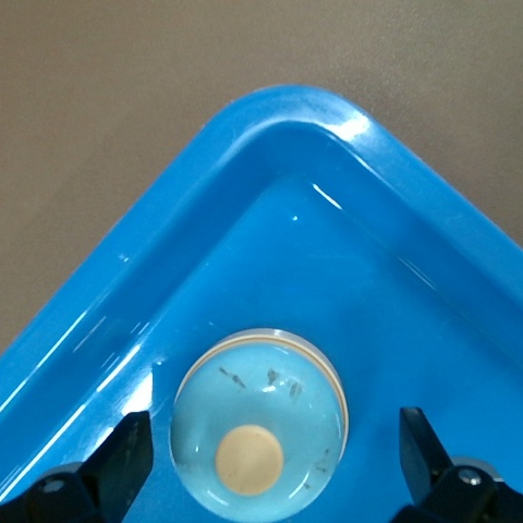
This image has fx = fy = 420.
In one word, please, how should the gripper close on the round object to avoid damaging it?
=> Gently
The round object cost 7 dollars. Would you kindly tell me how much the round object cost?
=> The round object cost 7 dollars.
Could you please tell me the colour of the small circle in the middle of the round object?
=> Pale beige
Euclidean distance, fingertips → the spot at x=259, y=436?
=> 3.8 centimetres
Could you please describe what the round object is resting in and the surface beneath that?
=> The round object is in a glossy blue tray on a plain brown surface.
